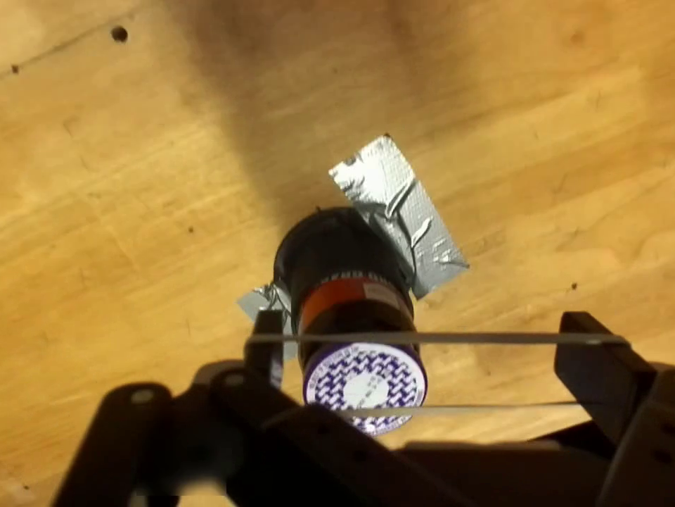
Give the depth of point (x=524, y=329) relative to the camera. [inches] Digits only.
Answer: 17.1
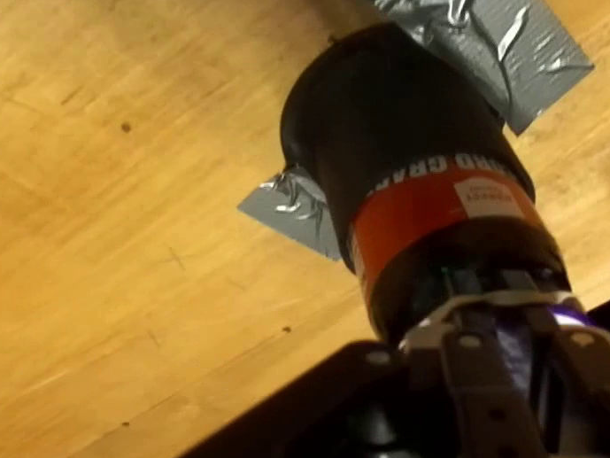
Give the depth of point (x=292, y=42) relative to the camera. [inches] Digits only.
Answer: 10.2
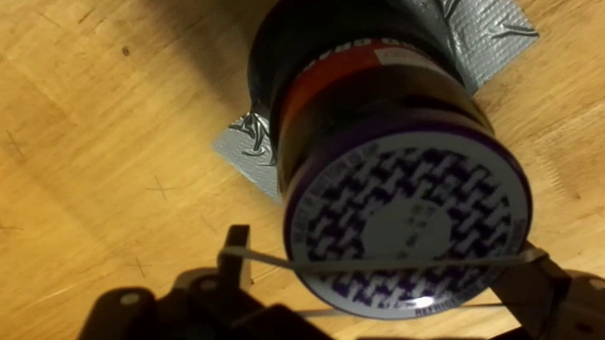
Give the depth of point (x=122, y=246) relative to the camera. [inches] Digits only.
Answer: 11.6
